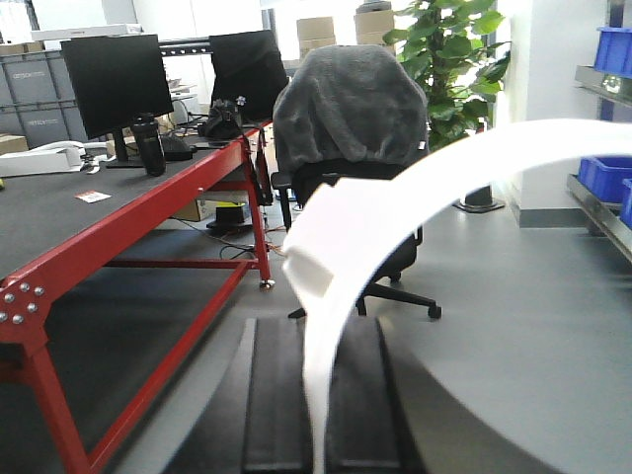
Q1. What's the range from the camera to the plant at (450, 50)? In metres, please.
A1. 2.803 m.

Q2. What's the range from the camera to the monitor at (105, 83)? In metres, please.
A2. 1.705 m.

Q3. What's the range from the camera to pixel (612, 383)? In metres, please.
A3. 1.579 m.

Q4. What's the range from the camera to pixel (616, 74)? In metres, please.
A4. 1.845 m.

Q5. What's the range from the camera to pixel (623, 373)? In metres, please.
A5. 1.611 m.

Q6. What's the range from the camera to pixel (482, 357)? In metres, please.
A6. 1.756 m.

